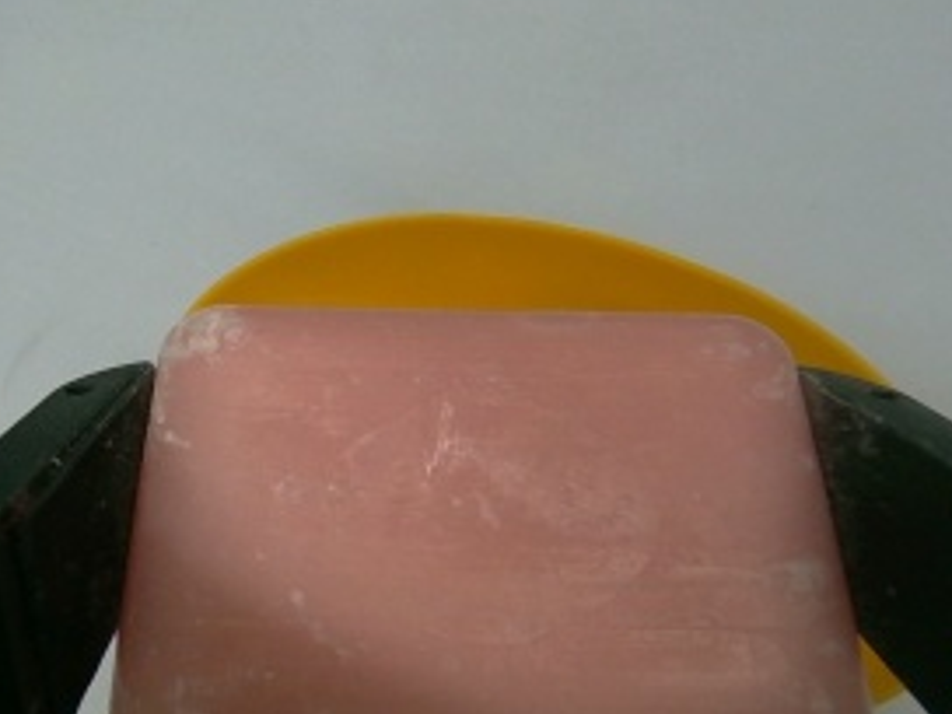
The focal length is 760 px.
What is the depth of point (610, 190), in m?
0.198
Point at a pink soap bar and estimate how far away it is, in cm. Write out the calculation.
Location: (484, 575)
Endpoints: (135, 547), (835, 551)
Span in pixels = √((835 - 135)² + (551 - 547)²) = 700 px
Real span ≈ 7.2 cm
Depth = focal length × real span / span in pixels = 760 × 7.2 / 700 = 7.8 cm
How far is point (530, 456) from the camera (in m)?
0.080
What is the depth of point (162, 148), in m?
0.237
